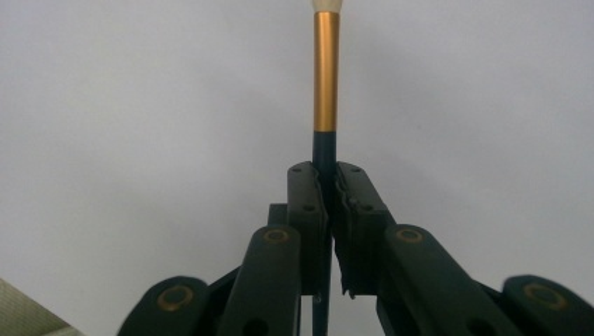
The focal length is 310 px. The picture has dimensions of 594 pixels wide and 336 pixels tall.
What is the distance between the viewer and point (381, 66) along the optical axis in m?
0.165

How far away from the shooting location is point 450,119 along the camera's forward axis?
16.7 cm

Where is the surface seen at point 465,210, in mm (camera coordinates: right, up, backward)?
(95, -24, -170)

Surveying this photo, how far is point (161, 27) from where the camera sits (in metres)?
0.163

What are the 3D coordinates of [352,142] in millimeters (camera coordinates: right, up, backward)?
(31, 14, -167)

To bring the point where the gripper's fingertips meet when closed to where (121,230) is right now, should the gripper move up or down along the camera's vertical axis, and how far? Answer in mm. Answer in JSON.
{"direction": "down", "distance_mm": 28}

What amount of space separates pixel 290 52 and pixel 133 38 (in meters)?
0.085

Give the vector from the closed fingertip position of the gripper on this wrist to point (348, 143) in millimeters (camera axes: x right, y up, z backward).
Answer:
(19, 20, -55)

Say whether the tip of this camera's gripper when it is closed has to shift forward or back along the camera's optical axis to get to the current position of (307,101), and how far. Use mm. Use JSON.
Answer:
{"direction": "forward", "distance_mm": 53}

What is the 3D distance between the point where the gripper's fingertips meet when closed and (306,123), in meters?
0.062

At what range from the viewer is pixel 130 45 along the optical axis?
16.3 centimetres

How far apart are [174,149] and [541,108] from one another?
8.00 inches

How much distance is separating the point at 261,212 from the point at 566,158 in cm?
17.3

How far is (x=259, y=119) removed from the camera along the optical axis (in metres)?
0.166

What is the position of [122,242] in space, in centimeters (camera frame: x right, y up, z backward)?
(-9.7, -4.2, -16.9)

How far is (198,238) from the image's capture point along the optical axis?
16.9cm

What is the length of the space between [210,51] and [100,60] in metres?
0.060

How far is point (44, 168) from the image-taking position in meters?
0.166

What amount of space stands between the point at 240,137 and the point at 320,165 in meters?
0.086

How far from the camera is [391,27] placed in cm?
16.4

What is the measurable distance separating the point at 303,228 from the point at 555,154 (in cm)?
17.3

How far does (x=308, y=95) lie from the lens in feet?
0.543
